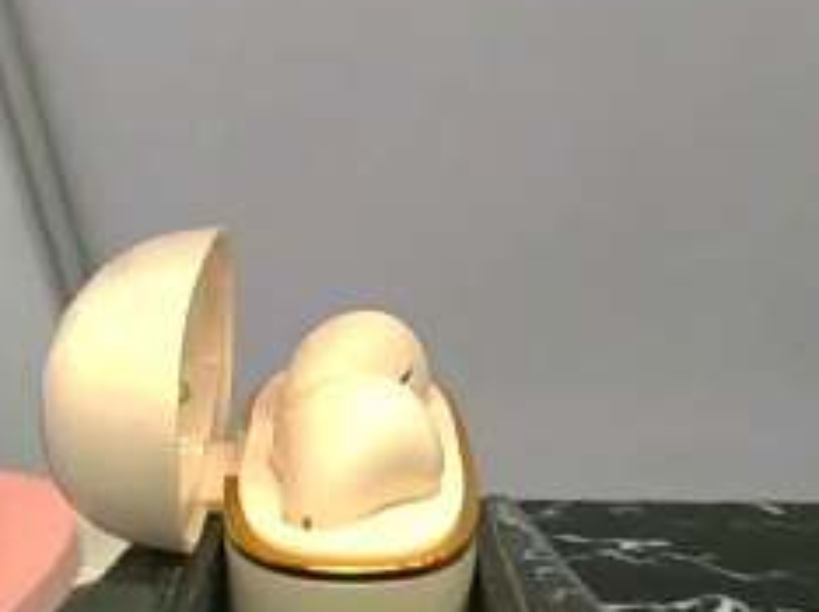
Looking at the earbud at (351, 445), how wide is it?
14 mm
